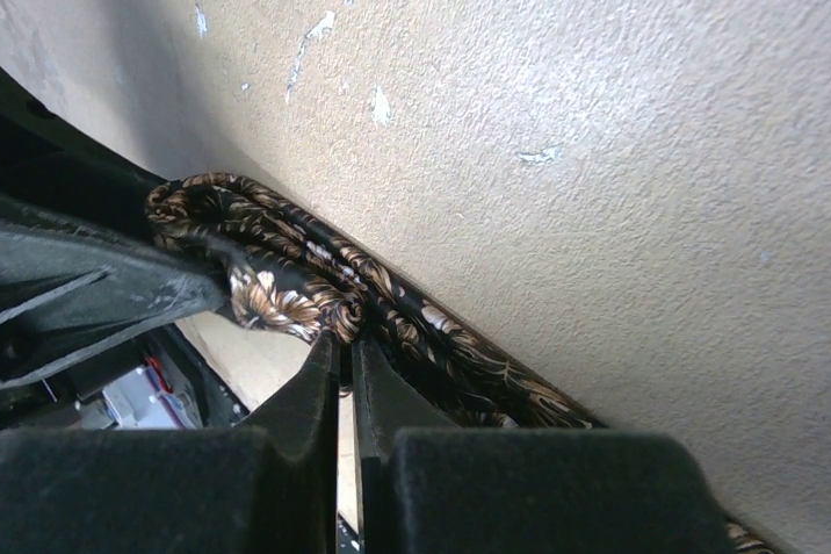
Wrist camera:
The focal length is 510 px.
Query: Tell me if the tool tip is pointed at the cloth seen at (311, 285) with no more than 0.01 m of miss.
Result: nope
